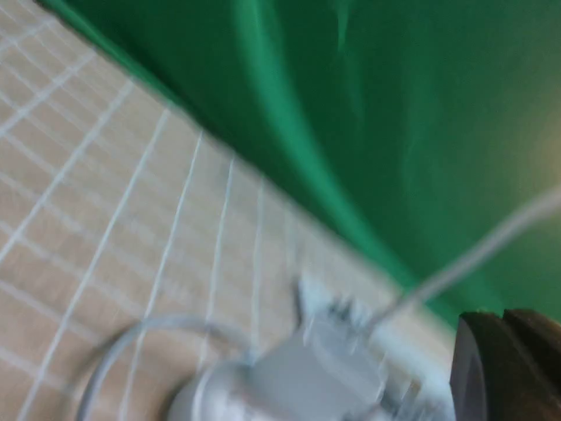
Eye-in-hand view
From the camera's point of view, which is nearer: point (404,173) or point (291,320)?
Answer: The nearer one is point (291,320).
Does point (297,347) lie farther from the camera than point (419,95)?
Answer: no
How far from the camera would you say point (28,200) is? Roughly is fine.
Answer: Estimated at 39 cm.
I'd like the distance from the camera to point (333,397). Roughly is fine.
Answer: It's roughly 33 cm from the lens.
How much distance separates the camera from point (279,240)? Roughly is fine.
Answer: Around 65 cm.
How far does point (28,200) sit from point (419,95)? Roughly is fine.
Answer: My estimate is 46 cm.
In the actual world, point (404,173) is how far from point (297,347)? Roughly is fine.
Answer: Roughly 41 cm in a straight line.
